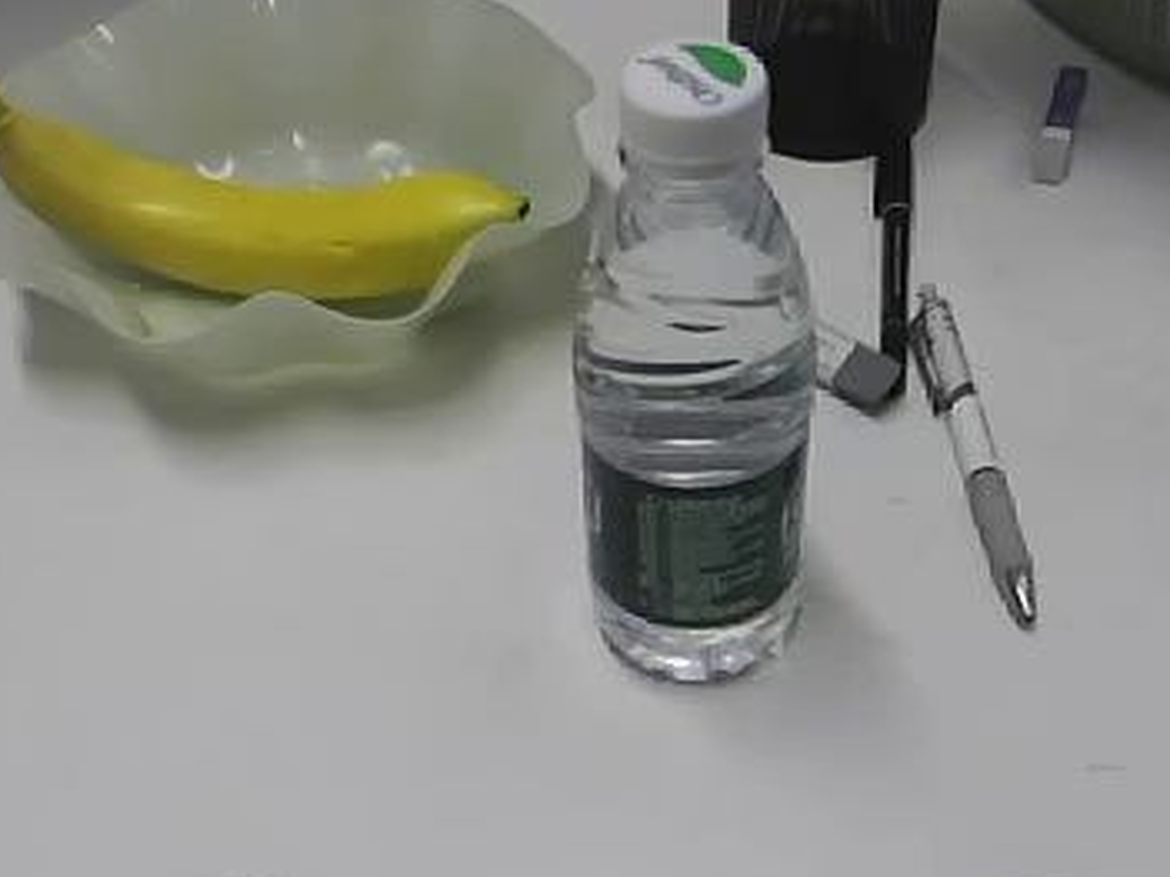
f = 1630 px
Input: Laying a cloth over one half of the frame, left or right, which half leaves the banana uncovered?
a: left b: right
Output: b
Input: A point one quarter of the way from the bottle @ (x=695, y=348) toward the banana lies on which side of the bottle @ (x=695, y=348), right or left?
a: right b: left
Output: b
